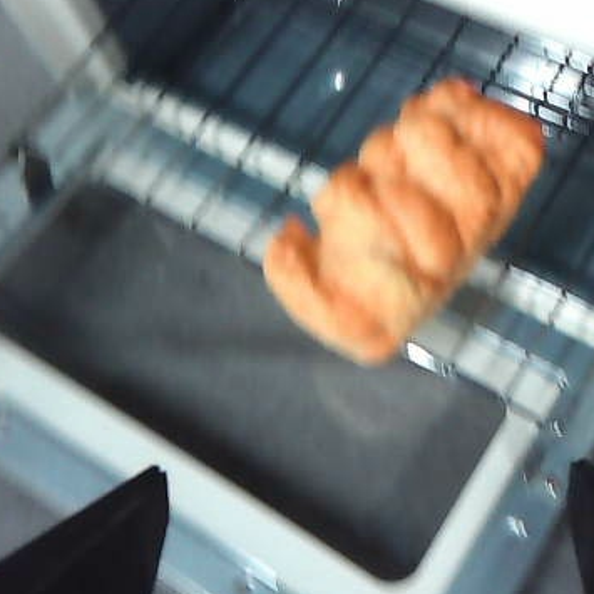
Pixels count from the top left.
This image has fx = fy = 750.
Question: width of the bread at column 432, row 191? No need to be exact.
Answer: about 54 mm

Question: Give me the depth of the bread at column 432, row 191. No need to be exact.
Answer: about 248 mm

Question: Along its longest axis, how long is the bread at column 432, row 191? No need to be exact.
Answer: about 100 mm

